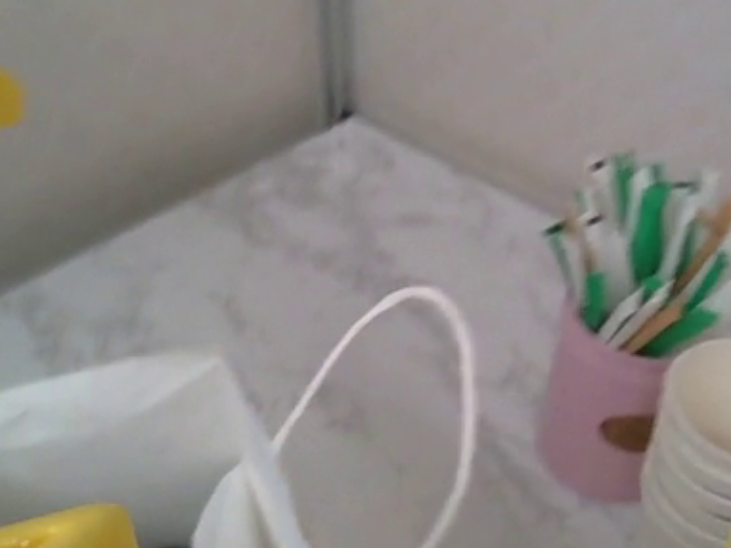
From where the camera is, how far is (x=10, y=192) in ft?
2.52

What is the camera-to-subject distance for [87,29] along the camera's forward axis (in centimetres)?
74.3

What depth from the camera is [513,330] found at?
2.243 ft

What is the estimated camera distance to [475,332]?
68.3 cm

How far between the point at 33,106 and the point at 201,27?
7.79 inches

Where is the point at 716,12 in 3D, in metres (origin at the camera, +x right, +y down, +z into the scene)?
(0.291, -0.217, 0.598)

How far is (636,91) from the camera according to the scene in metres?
0.69

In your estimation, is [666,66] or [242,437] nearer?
[242,437]

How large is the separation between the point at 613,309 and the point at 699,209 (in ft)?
0.28

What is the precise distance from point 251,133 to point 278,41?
0.12 meters

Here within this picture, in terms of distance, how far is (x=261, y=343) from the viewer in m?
0.68

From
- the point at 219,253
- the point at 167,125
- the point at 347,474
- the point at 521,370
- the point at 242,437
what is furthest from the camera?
the point at 167,125

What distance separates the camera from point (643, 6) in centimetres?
64.3

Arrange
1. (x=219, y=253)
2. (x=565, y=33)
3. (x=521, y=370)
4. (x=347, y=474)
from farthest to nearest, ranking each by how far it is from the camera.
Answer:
(x=219, y=253)
(x=565, y=33)
(x=521, y=370)
(x=347, y=474)

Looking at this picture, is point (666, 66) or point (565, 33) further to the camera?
point (565, 33)

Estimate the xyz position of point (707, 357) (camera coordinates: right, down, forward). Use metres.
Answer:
(0.188, 0.046, 0.402)

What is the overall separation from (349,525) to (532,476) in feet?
0.47

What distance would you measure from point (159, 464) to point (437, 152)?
649 mm

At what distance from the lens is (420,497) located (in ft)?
1.84

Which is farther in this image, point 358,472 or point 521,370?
point 521,370

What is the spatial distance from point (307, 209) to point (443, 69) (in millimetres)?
229

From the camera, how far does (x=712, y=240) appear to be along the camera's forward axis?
0.45 meters

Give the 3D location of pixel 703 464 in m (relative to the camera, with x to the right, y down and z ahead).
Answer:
(0.171, 0.097, 0.371)
